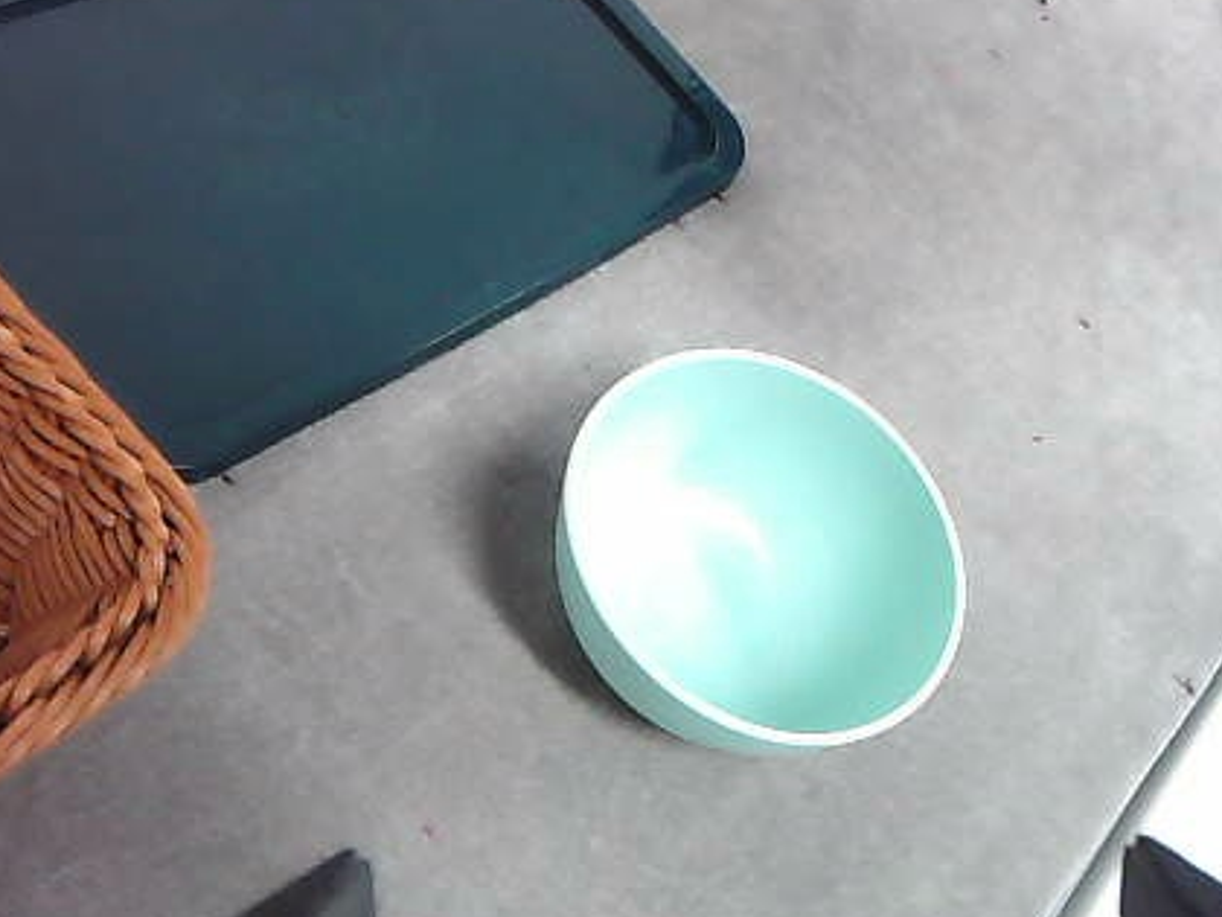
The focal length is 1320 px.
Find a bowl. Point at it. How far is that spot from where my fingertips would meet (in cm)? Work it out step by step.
Where the fingertips would meet: at (763, 881), depth ≈ 12.3 cm
Bowl: at (760, 545), depth ≈ 42.9 cm
Forward = object depth − fingertip depth = 42.9 − 12.3 = 30.6 cm
Right of the fingertips ≈ 0.2 cm
Down from the fingertips ≈ -3.5 cm
Distance = √(forward² + right² + down²) = √(30.6² + 0.2² + (-3.5)²) = 30.8 cm
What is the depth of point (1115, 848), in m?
0.44
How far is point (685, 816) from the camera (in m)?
0.38
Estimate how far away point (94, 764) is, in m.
0.32
